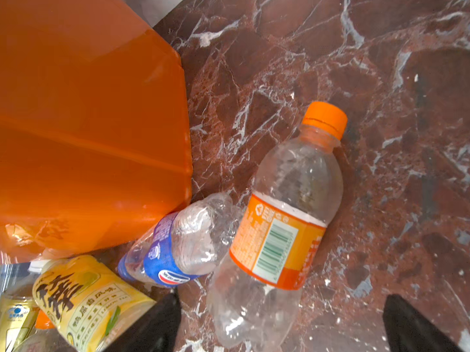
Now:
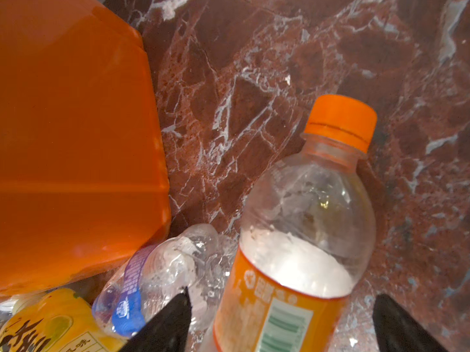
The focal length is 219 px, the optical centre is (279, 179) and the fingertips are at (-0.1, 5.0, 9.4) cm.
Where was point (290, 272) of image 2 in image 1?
[285, 206]
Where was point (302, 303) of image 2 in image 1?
[291, 222]
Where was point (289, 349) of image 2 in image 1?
[281, 253]
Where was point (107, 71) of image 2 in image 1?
[152, 77]
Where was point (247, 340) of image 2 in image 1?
[254, 247]
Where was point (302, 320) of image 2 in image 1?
[291, 234]
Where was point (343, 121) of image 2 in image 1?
[325, 117]
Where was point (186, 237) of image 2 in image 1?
[209, 198]
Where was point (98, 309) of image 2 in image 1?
[126, 262]
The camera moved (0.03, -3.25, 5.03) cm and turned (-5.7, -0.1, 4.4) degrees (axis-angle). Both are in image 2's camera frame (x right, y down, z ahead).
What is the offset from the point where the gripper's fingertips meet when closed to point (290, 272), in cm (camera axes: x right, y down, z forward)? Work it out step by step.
Same point in image 1: (285, 206)
Lens distortion: small
With the camera's turn undone = (285, 206) rotated by (5.7, 0.1, -4.4) degrees = (287, 184)
Disparity in y = 184 - 272 = -88 px
Pixels from centre = 184 - 179 = 5 px
Depth = (focal length · move down - pixels from centre · move ahead) / disparity = (219 · (-3.25) - 5 · 5.03) / (-88) = (-711.75 - 25.15) / (-88) = -736.9 / (-88) = 8.4 cm
Right of the camera ≈ 0.4 cm
Down from the camera ≈ 3.3 cm
From the fingertips = (right, down, depth) - fingertips = (0.4, 3.3, 8.4) - (-0.1, 5.0, 9.4) = (0.5, -1.7, -1.0) cm
Would closing now pinch that exact spot? no
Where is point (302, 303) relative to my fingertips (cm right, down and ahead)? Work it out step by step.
Same point in image 1: (291, 222)
Lens distortion: small
With the camera's turn undone = (291, 222) rotated by (5.7, 0.1, -4.4) degrees = (294, 199)
Disparity in y = 199 - 303 = -104 px
Pixels from centre = 199 - 179 = 20 px
Depth = (focal length · move down - pixels from centre · move ahead) / disparity = (219 · (-3.25) - 20 · 5.03) / (-104) = (-711.75 - 100.6) / (-104) = -812.35 / (-104) = 7.8 cm
Right of the camera ≈ 0.8 cm
Down from the camera ≈ 4.2 cm
From the fingertips = (right, down, depth) - fingertips = (0.8, 4.2, 7.8) - (-0.1, 5.0, 9.4) = (0.9, -0.8, -1.6) cm
Would closing now pinch that exact spot? maybe
